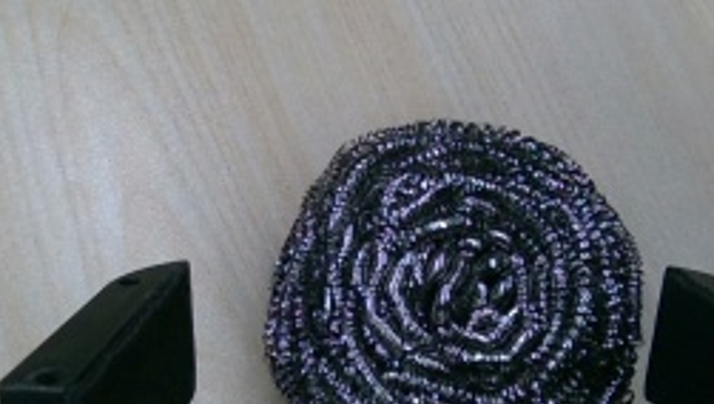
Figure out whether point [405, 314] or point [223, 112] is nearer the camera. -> Point [405, 314].
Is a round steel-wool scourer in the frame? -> Yes.
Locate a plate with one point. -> No plate in view.
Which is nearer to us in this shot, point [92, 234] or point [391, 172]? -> Point [391, 172].
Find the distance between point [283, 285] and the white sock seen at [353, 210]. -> White sock not visible.
